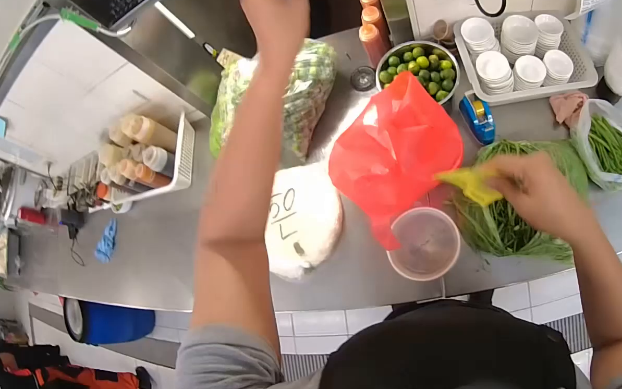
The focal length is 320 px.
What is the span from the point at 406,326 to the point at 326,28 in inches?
59.88

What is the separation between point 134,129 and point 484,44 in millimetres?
923

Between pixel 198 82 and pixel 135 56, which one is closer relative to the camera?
pixel 135 56

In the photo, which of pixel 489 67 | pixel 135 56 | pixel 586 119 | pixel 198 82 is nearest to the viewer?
pixel 586 119

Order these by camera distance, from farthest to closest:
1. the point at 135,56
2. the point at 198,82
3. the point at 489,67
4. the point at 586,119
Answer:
the point at 198,82
the point at 135,56
the point at 489,67
the point at 586,119

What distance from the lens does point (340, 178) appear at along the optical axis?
0.569m

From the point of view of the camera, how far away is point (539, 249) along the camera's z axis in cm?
48.1

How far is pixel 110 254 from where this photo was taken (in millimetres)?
1047

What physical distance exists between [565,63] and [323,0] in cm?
116.2

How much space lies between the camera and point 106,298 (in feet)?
3.516

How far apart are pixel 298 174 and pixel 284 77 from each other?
434 millimetres

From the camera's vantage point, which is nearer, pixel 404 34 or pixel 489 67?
pixel 489 67

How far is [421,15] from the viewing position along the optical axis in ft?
2.042

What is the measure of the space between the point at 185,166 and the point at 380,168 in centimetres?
57.5

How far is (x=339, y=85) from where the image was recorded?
2.638 feet

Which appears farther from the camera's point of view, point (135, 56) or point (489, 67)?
point (135, 56)

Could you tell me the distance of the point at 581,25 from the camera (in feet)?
1.587

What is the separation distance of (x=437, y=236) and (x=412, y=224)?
52mm

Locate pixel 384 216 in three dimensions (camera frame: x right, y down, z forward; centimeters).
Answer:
(11.8, 3.7, 50.8)

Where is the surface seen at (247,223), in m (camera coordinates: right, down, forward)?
(-0.073, 0.033, 0.362)

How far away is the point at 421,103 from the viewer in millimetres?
489

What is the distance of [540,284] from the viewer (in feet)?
3.892

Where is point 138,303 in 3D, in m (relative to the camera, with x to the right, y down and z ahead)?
(-0.669, 0.415, 1.051)
